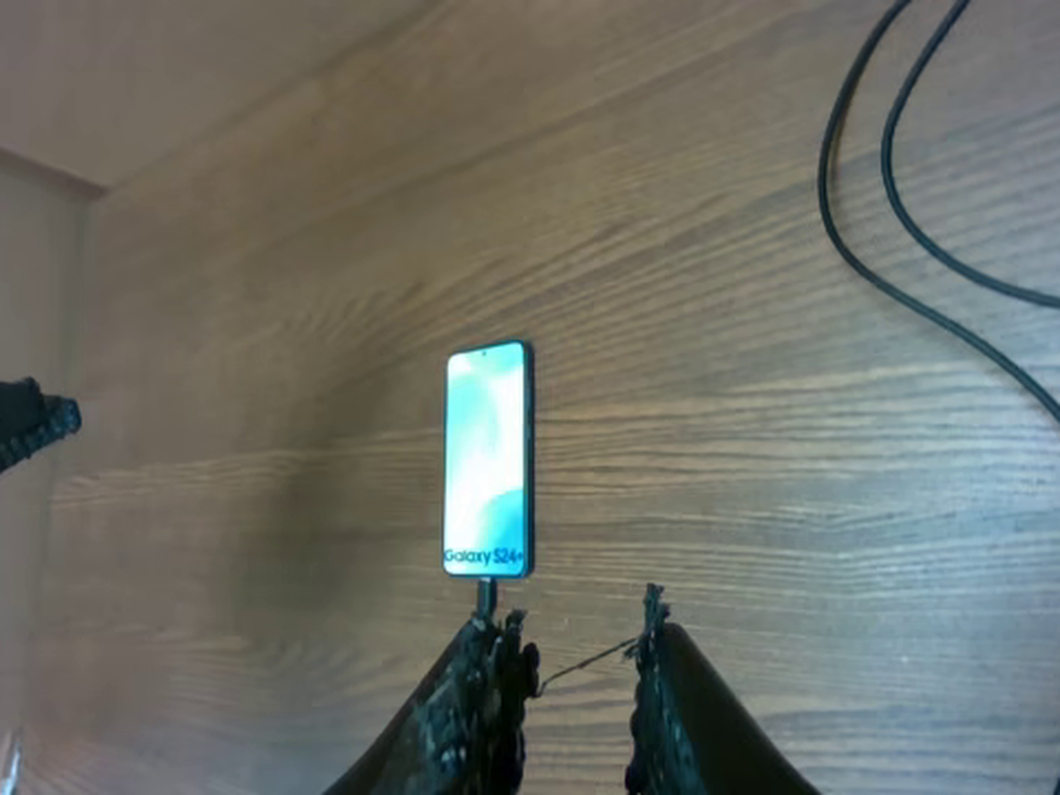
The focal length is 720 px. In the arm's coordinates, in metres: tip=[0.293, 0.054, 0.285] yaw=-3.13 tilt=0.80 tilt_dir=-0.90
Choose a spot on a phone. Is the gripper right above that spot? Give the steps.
Phone: pixel (489, 506)
Going straight down, the gripper lands at: (919, 562)
Error right in the picture: about -0.265 m
Error up in the picture: about 0.028 m
Picture right, in the arm's axes = (cos(yaw), sin(yaw)) = (cos(-3.13), sin(-3.13)) = (-1.000, -0.012)
Picture up, in the arm's axes = (-sin(yaw), cos(yaw)) = (0.012, -1.000)
Move = error right * picture right + error up * picture up = -0.265 * (-1.000, -0.012) + 0.028 * (0.012, -1.000) = (0.265, -0.025) m
New position = tip + move = (0.293, 0.054) + (0.265, -0.025) = (0.558, 0.029) m
Distance to move = sqrt(0.265^2 + (-0.025)^2) = 0.266 m
Lined up (within 0.02 m)? 0.266 >= 0.02, so no
